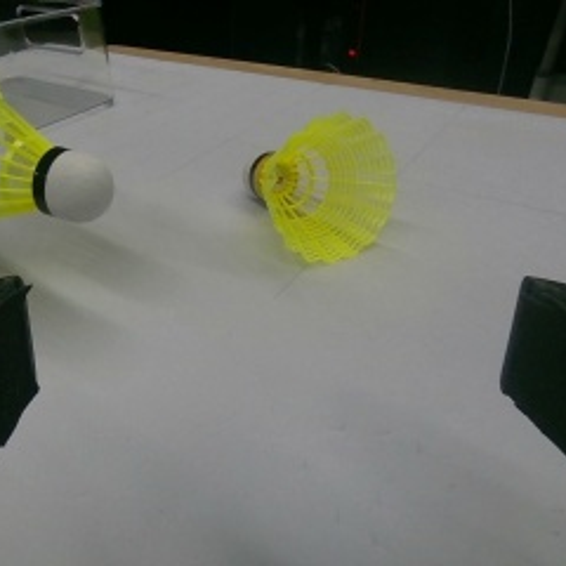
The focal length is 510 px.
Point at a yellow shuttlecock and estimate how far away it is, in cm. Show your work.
Position in the image: (321, 182)
Endpoints: (296, 134), (369, 241)
Size in the image = sqrt((369 - 296)^2 + (241 - 134)^2) = 130 px
Actual size ≈ 6.0 cm
Depth = focal length * actual size / size in the image = 510 * 6.0 / 130 = 23.5 cm
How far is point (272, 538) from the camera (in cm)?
13.6
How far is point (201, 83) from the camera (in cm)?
46.9
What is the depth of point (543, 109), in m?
0.383
